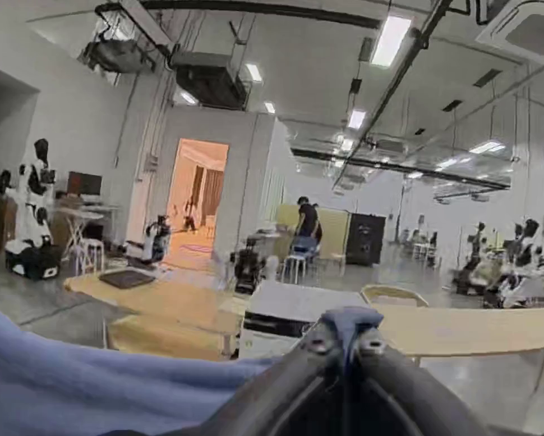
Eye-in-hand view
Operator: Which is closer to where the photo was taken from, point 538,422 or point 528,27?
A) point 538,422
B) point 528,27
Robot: A)
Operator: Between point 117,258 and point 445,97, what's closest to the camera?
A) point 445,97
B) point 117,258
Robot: B)
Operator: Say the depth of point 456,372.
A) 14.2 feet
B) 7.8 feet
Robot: B)
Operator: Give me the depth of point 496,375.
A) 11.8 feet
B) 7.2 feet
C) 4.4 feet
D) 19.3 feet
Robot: B)
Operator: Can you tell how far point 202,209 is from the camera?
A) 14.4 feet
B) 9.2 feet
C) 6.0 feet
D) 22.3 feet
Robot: D)
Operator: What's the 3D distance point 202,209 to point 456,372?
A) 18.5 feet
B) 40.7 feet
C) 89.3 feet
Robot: A)
